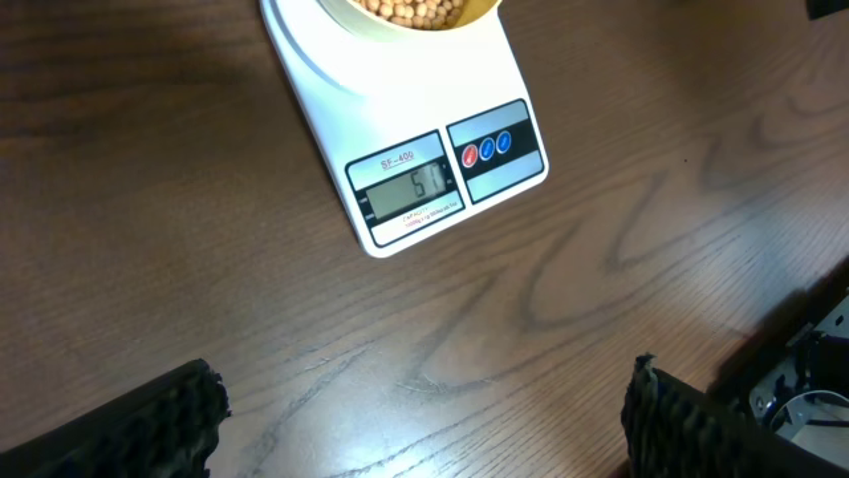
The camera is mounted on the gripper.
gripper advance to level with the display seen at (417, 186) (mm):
191
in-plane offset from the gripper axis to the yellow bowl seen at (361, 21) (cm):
3.2 left, then 7.5 up
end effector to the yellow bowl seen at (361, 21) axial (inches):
6.4
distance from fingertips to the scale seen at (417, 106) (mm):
211
